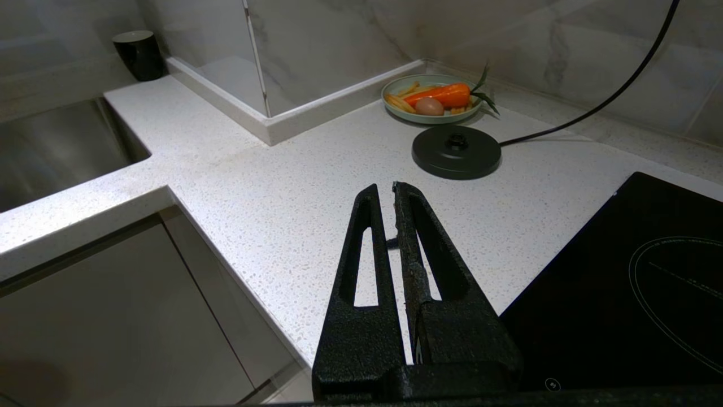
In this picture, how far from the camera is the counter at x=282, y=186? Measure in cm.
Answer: 52.9 cm
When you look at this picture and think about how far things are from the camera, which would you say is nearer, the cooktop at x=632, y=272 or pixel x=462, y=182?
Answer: the cooktop at x=632, y=272
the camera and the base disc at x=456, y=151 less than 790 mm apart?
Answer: yep
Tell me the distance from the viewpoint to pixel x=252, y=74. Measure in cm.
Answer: 57.3 cm
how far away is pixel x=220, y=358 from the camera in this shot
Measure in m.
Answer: 0.833 m
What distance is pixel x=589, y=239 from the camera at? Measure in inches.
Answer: 16.7 in
